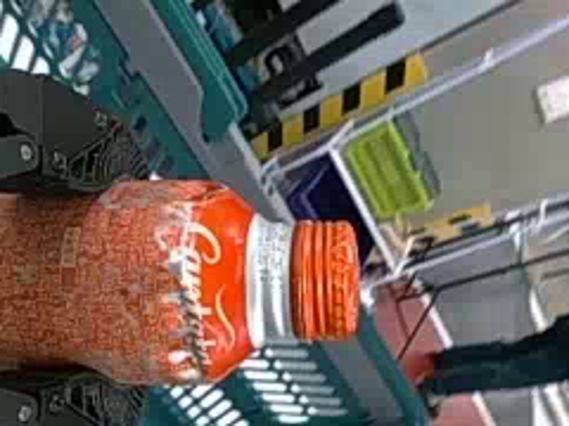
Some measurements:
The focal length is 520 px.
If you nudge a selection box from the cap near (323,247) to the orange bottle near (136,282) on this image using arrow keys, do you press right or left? left
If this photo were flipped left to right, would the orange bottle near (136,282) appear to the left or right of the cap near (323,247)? right
